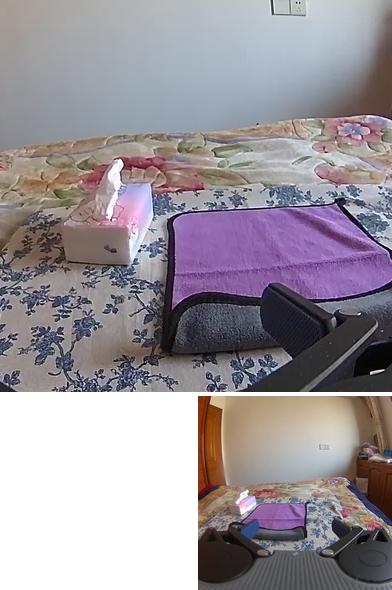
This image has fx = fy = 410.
depth from camera for the towel at pixel (282, 251)
[mm] Answer in JSON.
=> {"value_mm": 466}
Measure how much further back the tissue box at pixel (110, 230) is relative to the blue-and-white flowered cloth at pixel (85, 306). [mm] Answer in JSON.
=> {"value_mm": 60}
Would pixel (324, 49) be farther from the viewpoint than pixel (182, 366)? Answer in JSON.
=> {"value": true}
Pixel (237, 348): more than 500 mm from the lens or not? Answer in JSON.
=> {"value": false}
Which is further off, pixel (388, 156) or pixel (45, 58)? Answer in JSON.
=> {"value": "pixel (45, 58)"}
